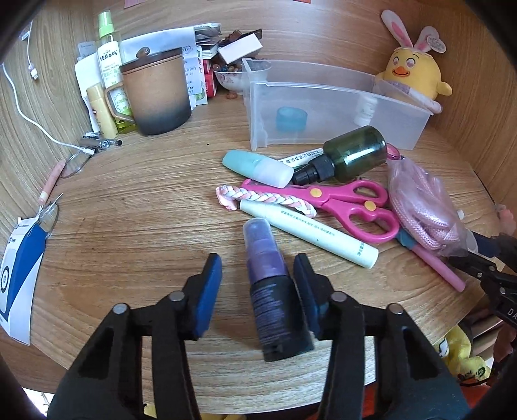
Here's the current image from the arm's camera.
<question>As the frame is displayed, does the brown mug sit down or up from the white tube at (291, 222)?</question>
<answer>up</answer>
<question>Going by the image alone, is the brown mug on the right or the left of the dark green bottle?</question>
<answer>left</answer>
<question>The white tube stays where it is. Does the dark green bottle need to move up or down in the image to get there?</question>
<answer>down</answer>
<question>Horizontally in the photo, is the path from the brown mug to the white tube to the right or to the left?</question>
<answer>right</answer>
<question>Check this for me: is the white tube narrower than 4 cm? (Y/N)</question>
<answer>Y</answer>
